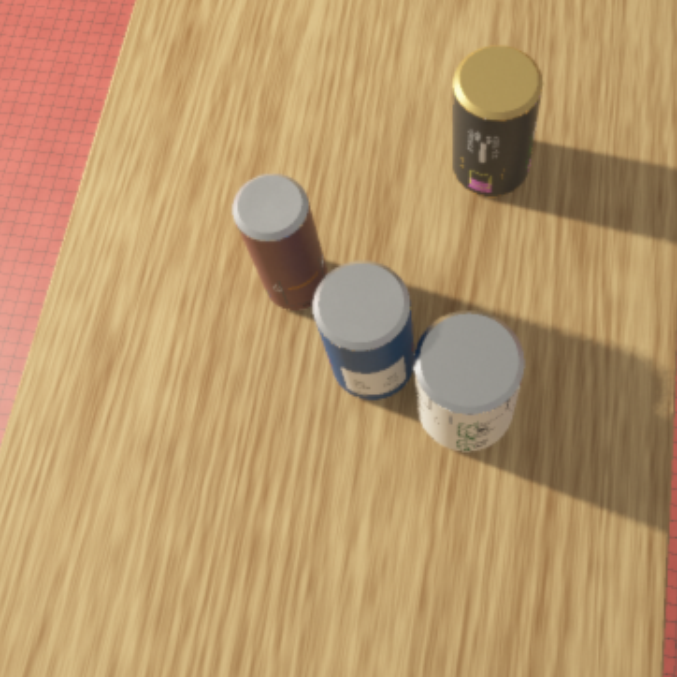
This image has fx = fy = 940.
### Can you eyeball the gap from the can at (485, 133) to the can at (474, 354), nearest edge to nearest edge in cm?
approximately 15 centimeters

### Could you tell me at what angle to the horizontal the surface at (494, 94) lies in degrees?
approximately 0°

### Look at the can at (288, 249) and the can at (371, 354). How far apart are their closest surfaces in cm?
approximately 3 centimeters

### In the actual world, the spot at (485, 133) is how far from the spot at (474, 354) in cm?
approximately 18 centimeters

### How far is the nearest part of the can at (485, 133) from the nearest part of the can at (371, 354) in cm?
approximately 14 centimeters

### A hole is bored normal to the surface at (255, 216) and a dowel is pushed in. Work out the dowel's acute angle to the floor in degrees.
approximately 90°

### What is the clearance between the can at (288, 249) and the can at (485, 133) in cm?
approximately 13 centimeters

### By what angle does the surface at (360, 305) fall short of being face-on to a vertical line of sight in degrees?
approximately 0°

